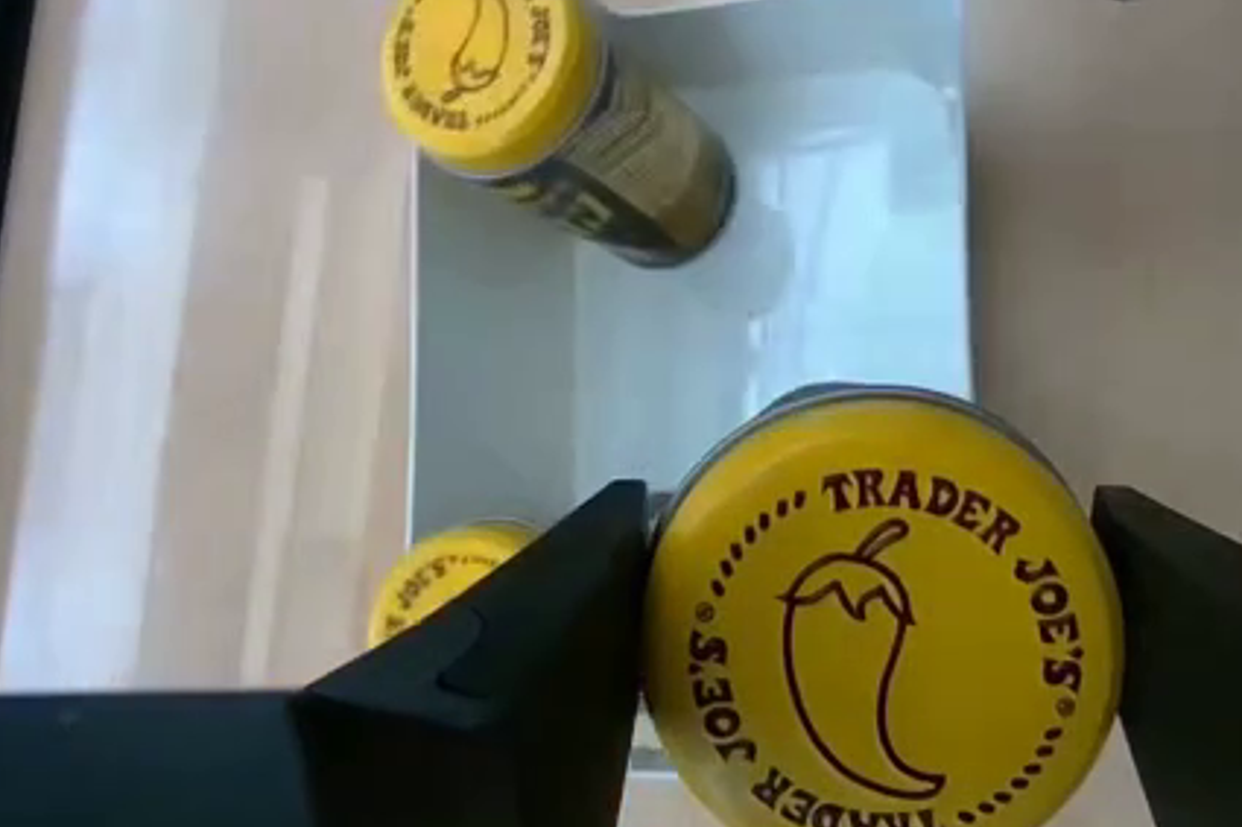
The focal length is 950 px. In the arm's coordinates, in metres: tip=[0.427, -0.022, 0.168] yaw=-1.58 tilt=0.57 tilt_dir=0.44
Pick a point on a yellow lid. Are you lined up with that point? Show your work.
Yellow lid: at (886, 647)
Where the gripper would land: (844, 531)
Offset right in the image ≈ 0.007 m
Offset up in the image ≈ -0.010 m
Image right, in the arm's axes = (cos(yaw), sin(yaw)) = (cos(-1.58), sin(-1.58)) = (-0.009, -1.000)
Image up, in the arm's axes = (-sin(yaw), cos(yaw)) = (1.000, -0.009)
Move = offset right × image right + offset up × image up = 0.007 × (-0.009, -1.000) + (-0.010) × (1.000, -0.009) = (-0.010, -0.007) m
Goal = tip + move = (0.427, -0.022) + (-0.010, -0.007) = (0.417, -0.029) m
Distance to move = √((-0.010)² + (-0.007)²) = 0.012 m
Lined up (within 0.02 m)? 0.012 < 0.02, so yes
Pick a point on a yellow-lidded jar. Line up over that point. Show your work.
Yellow-lidded jar: at (524, 103)
Where the gripper would land: (844, 531)
Offset right in the image ≈ -0.075 m
Offset up in the image ≈ 0.085 m
Image right, in the arm's axes = (cos(yaw), sin(yaw)) = (cos(-1.58), sin(-1.58)) = (-0.009, -1.000)
Image up, in the arm's axes = (-sin(yaw), cos(yaw)) = (1.000, -0.009)
Move = offset right × image right + offset up × image up = -0.075 × (-0.009, -1.000) + 0.085 × (1.000, -0.009) = (0.086, 0.074) m
Goal = tip + move = (0.427, -0.022) + (0.086, 0.074) = (0.513, 0.052) m
Distance to move = √(0.086² + 0.074²) = 0.113 m
Lined up already (within 0.02 m)? 0.113 ≥ 0.02, so no
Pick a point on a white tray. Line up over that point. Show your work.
White tray: at (594, 360)
Where the gripper would land: (844, 531)
Offset right in the image ≈ -0.110 m
Offset up in the image ≈ 0.052 m
Image right, in the arm's axes = (cos(yaw), sin(yaw)) = (cos(-1.58), sin(-1.58)) = (-0.009, -1.000)
Image up, in the arm's axes = (-sin(yaw), cos(yaw)) = (1.000, -0.009)
Move = offset right × image right + offset up × image up = -0.110 × (-0.009, -1.000) + 0.052 × (1.000, -0.009) = (0.053, 0.110) m
Goal = tip + move = (0.427, -0.022) + (0.053, 0.110) = (0.480, 0.088) m
Distance to move = √(0.053² + 0.110²) = 0.122 m
Lined up already (within 0.02 m)? 0.122 ≥ 0.02, so no
